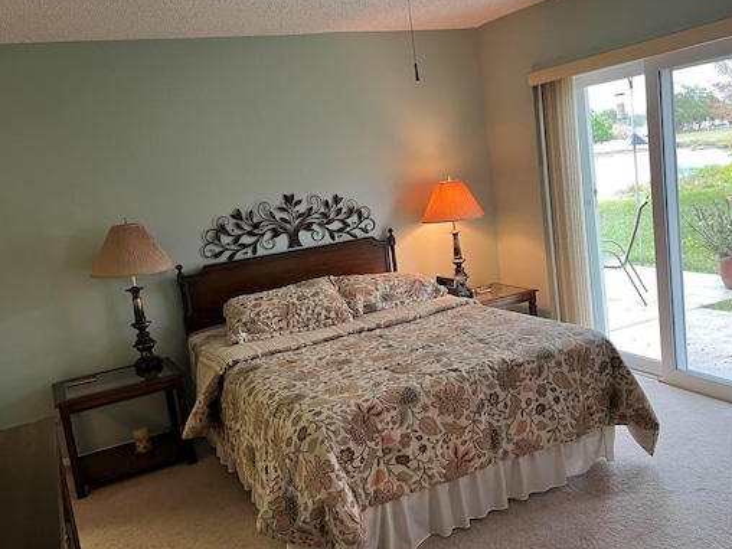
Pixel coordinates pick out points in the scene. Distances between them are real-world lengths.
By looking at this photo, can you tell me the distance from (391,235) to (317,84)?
3.66 ft

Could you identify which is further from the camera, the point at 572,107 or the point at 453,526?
the point at 572,107

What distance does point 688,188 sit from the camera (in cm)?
381

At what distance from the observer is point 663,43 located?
361 cm

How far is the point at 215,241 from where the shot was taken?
4249mm

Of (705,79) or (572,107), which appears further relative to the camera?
(572,107)

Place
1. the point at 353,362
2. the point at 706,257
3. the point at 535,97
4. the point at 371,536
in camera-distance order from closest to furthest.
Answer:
the point at 371,536
the point at 353,362
the point at 706,257
the point at 535,97

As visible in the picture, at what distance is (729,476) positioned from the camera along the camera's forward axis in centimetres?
293

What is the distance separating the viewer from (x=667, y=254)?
3934mm

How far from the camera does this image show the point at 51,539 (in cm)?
139

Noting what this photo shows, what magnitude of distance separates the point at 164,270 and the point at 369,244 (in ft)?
4.70

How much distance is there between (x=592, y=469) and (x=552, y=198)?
6.83 feet

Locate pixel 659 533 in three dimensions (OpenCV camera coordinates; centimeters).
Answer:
(114, 101, 258)

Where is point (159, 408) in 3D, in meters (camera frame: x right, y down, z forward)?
(-1.26, 0.82, 4.20)

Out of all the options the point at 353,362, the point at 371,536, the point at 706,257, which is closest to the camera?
the point at 371,536

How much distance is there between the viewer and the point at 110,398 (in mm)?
3573

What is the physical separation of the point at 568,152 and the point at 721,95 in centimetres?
110

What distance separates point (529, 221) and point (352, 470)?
111 inches

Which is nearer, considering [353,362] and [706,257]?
[353,362]

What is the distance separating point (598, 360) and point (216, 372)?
6.06 ft

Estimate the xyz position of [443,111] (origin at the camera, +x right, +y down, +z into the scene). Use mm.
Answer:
(560, -1179, 4917)

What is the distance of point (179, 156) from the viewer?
163 inches

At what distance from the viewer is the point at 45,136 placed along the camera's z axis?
3.83 metres
